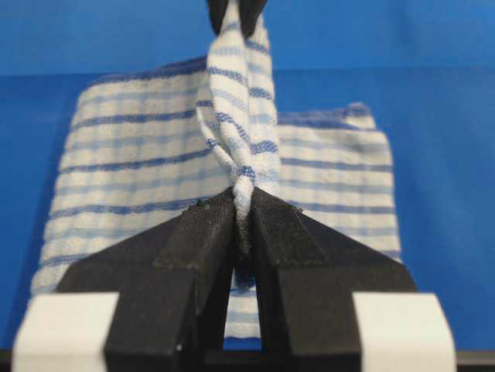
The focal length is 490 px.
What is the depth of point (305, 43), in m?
0.34
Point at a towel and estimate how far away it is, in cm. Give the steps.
Position in the image: (153, 147)
Edges: (62, 156), (374, 124)
Apparent size = √((374 - 62)² + (156 - 124)²) = 314 px
True size ≈ 18.6 cm
Depth = focal length × true size / apparent size = 490 × 18.6 / 314 = 29.0 cm
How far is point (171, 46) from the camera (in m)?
0.34
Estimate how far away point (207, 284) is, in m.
0.09
